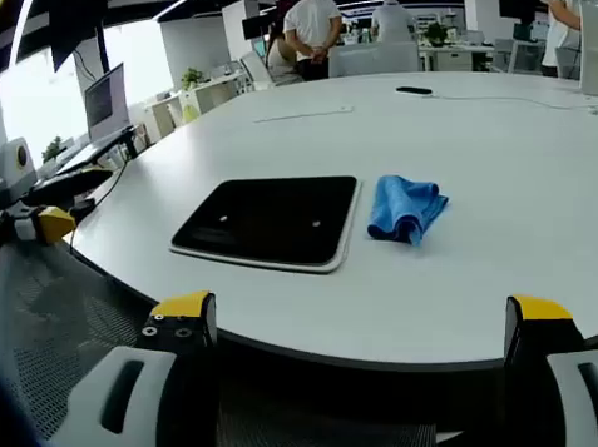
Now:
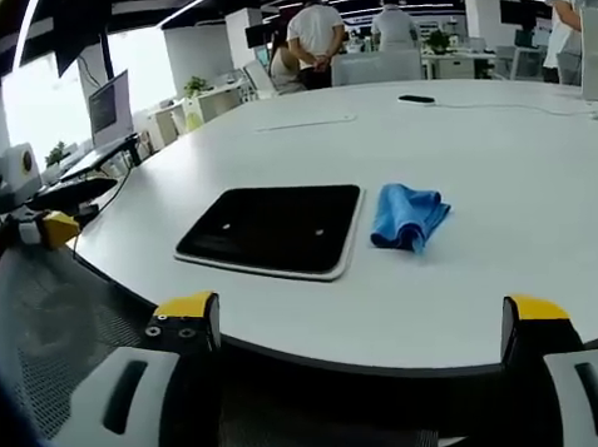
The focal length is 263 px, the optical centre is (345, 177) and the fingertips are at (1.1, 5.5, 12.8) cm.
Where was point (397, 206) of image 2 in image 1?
[394, 197]
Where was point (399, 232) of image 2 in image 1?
[396, 224]
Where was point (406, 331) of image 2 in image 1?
[403, 325]
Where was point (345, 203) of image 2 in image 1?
[342, 194]
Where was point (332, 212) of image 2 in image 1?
[329, 203]
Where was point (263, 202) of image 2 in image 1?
[260, 193]
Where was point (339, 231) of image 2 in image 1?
[335, 222]
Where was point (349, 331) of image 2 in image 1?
[345, 325]
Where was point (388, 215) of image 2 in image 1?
[384, 207]
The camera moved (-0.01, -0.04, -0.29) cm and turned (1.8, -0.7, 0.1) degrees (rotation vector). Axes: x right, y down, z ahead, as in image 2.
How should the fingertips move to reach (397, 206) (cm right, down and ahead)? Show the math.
Match in image 1: (394, 197)
Lens distortion: small
Without the rotation = (394, 197) rotated by (-1.8, 0.7, -0.1) degrees = (398, 205)
Shift in x = 398 - 397 = 1 px, too small to triangulate
Depth by eye ≈ 26.1 cm
Right of the camera = (x - centre x) × depth / focal length = (397 - 345) × 26.1 / 263 = 5.2 cm
Down from the camera = (y - centre y) × depth / focal length = (206 - 177) × 26.1 / 263 = 2.9 cm
Offset = (right, down, depth) - fingertips = (5.2, 2.9, 26.1) - (1.1, 5.5, 12.8) = (4.1, -2.6, 13.3) cm
Would closing now pinch that exact spot? no
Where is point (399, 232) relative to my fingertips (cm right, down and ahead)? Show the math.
Match in image 1: (396, 224)
Lens distortion: small
Without the rotation = (396, 224) rotated by (-1.8, 0.7, -0.1) degrees = (400, 233)
Shift in x = 400 - 399 = 1 px, too small to triangulate
Depth by eye ≈ 23.5 cm
Right of the camera ≈ 5.0 cm
Down from the camera ≈ 5.1 cm
Offset = (right, down, depth) - fingertips = (5.0, 5.1, 23.5) - (1.1, 5.5, 12.8) = (3.9, -0.4, 10.7) cm
Would closing now pinch that exact spot? no
